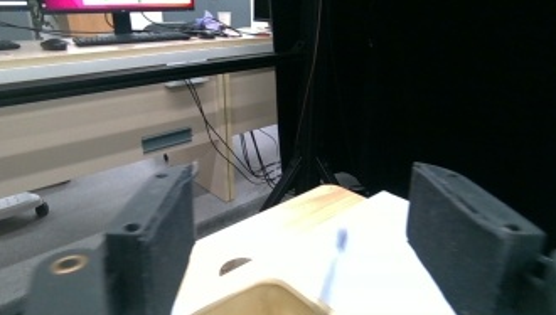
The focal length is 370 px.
Question: Which one is closer up, the point at [19, 204] or the point at [85, 149]?
Answer: point at [85, 149]

Question: depth of the point at [361, 164]
I need it in feet.
Answer: 5.0

Question: What's the depth to the point at [145, 245]? I need it in feet.
Answer: 0.2

Question: I need to know: is the point at [550, 5] over 5 ft from the camera?
Answer: no

Question: Tell me how far into the scene the point at [336, 127] sits, measured from the camera. I need it in feet.
Answer: 4.9

